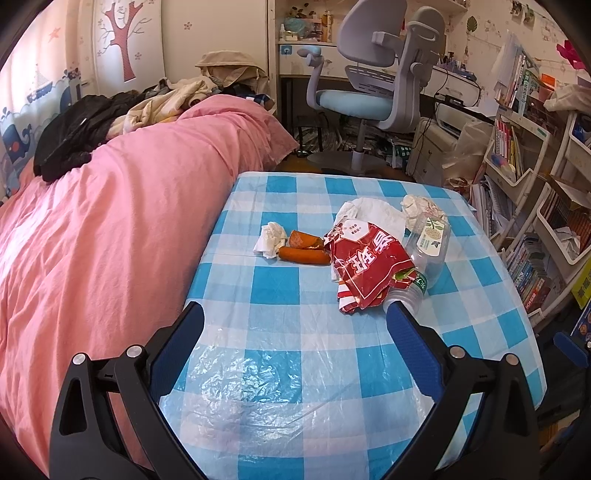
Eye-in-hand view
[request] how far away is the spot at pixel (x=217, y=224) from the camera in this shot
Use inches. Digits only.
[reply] 13.2
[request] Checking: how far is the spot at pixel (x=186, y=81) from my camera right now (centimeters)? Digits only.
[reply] 77.4
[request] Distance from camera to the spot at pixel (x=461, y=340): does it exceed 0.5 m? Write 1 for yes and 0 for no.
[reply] 0
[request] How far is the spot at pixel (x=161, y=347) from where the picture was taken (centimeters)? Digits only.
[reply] 6.9
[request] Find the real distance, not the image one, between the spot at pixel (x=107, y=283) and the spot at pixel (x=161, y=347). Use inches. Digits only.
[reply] 8.2
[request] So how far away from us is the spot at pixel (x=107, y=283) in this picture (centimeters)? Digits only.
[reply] 19.4
